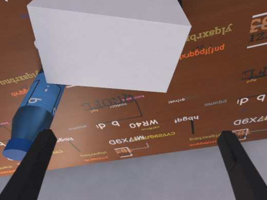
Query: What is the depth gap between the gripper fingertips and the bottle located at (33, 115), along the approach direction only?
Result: 2.6 inches
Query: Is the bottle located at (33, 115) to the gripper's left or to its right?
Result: left
